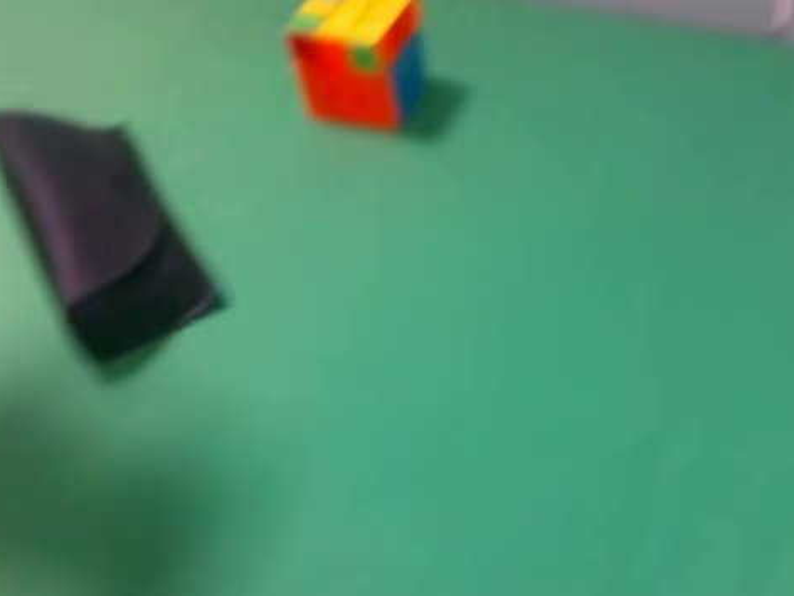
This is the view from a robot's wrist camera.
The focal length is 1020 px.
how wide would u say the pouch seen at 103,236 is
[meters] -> 0.073 meters
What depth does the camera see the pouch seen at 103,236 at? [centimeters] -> 50.1 centimeters
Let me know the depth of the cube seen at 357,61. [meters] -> 0.570 meters
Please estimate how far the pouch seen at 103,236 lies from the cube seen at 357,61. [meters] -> 0.170 meters
